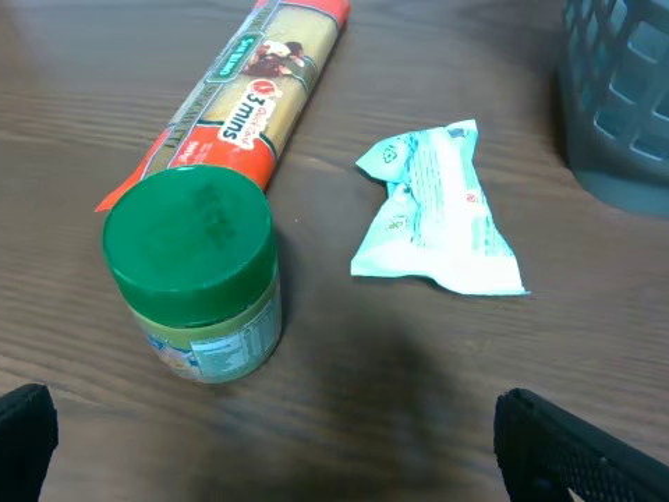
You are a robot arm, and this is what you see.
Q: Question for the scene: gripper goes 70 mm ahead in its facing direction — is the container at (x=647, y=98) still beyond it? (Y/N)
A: Y
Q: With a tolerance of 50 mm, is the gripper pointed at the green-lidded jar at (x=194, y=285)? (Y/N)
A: Y
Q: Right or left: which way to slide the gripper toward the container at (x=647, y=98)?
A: To reach the container at (x=647, y=98), the hand has to go right.
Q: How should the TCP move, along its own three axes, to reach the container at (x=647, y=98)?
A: The fingertips will meet the container at (x=647, y=98) after a gripper-frame move of 184 mm to the right, 43 mm up and 161 mm forward.
